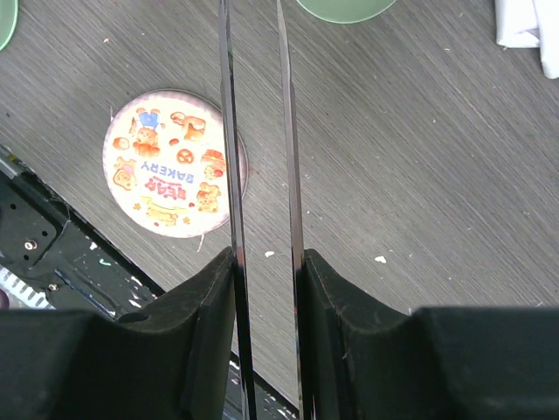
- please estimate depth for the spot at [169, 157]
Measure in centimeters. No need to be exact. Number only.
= 30
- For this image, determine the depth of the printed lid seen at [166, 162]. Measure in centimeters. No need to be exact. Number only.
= 31
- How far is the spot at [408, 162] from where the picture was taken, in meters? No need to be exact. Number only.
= 0.30
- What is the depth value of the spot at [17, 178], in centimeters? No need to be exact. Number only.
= 34
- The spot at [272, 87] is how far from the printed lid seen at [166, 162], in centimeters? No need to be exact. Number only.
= 11
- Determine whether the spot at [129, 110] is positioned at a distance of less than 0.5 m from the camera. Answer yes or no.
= Yes
